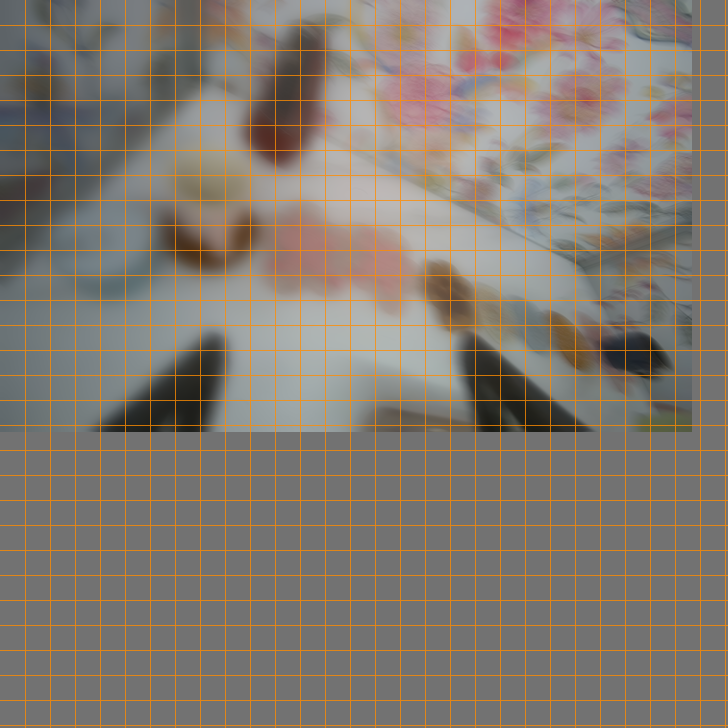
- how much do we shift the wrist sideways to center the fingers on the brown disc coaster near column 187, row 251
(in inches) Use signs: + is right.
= -7.3
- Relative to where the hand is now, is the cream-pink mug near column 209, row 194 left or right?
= left
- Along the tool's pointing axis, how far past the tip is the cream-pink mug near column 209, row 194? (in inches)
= 8.7
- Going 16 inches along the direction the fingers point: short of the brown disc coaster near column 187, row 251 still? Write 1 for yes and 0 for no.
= 0
